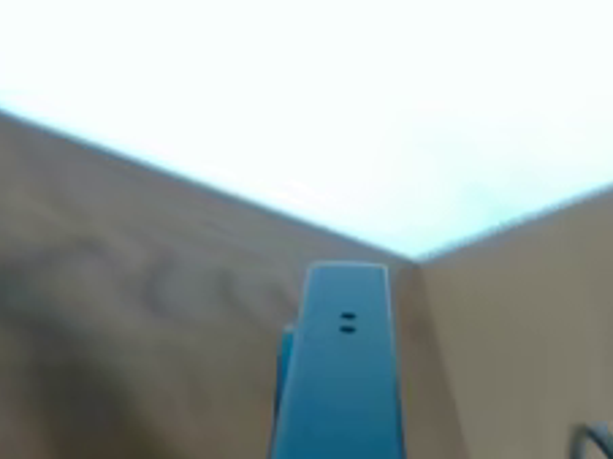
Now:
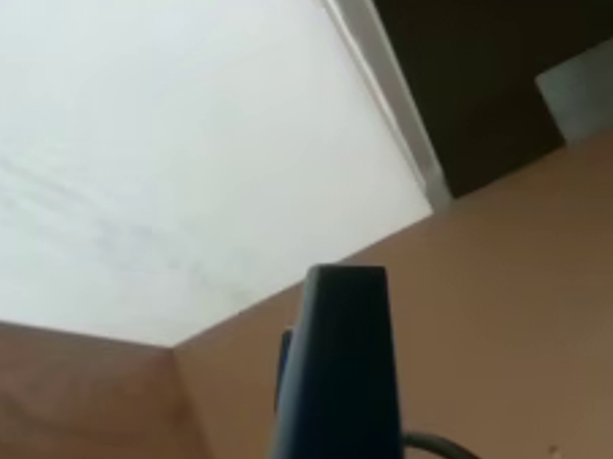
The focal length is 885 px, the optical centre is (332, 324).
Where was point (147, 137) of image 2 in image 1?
[457, 18]
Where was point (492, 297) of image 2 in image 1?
out of view
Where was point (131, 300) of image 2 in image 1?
[388, 203]
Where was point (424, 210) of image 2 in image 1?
out of view
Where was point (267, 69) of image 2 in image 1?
out of view
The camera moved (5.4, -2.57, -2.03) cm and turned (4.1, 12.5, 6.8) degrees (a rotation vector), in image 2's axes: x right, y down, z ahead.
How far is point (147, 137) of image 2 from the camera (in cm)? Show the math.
Same point in image 1: (457, 18)
Lens distortion: small
With the camera's turn undone = (457, 18) rotated by (-4.1, -12.5, -6.8) degrees = (230, 87)
Parallax in x = 230 - 147 = 83 px
Pixels from centre = 230 - 332 = -102 px
Depth = (focal length × move right - pixels from centre × move ahead) / parallax = (885 × 5.4 - (-102) × (-2.03)) / 83 = (4779 - 207.06) / 83 = 4571.94 / 83 = 55.1 cm
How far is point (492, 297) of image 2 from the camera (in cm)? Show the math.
Same point in image 1: out of view, so can't triangulate
Estimated depth ≈ 96.8 cm
